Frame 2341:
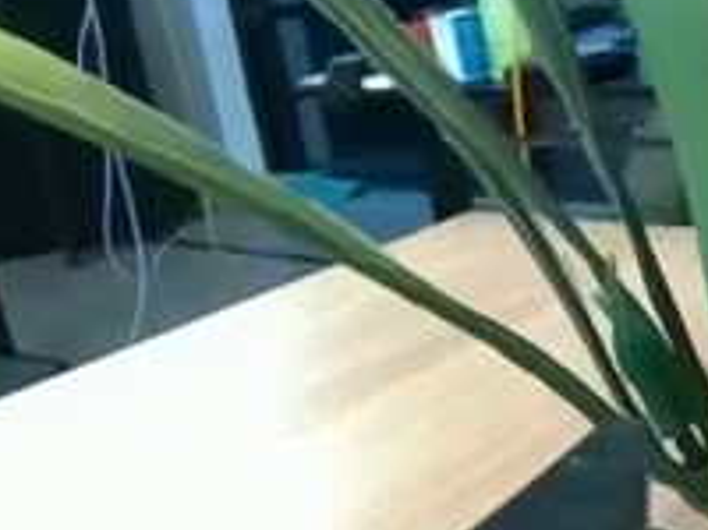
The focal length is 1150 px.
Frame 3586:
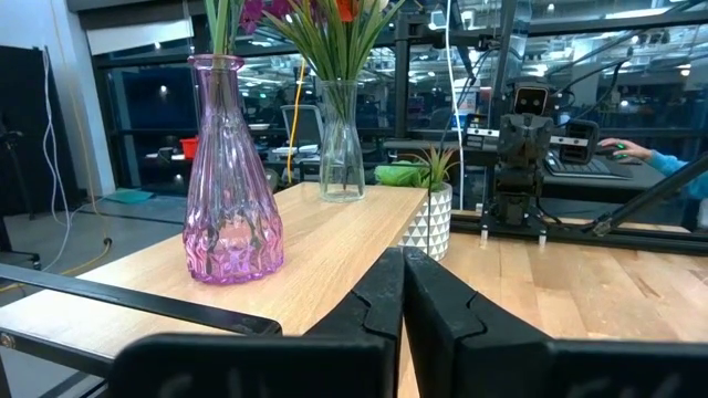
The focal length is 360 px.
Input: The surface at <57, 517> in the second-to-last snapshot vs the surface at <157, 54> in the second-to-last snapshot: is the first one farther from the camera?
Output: No.
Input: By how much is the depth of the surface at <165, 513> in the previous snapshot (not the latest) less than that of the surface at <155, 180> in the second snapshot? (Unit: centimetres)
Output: 325.6 cm.
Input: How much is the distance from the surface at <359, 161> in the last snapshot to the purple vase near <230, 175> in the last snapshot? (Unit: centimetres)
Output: 24.4 cm.
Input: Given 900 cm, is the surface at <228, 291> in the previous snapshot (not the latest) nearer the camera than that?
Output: Yes.
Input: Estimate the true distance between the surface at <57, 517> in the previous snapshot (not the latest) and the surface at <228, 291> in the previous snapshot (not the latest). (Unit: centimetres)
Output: 320.1 cm.
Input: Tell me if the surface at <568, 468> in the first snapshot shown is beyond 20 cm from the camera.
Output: No.
